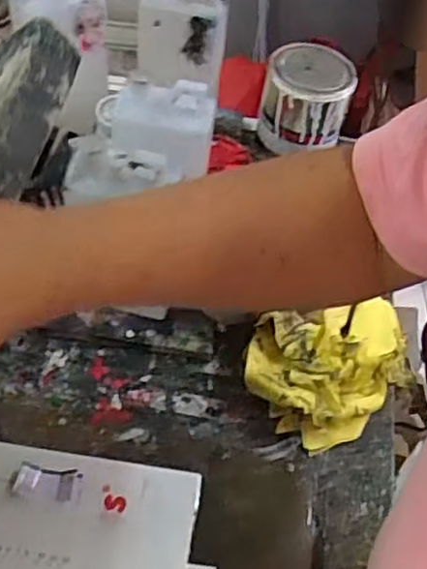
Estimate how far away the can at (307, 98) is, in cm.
86.7
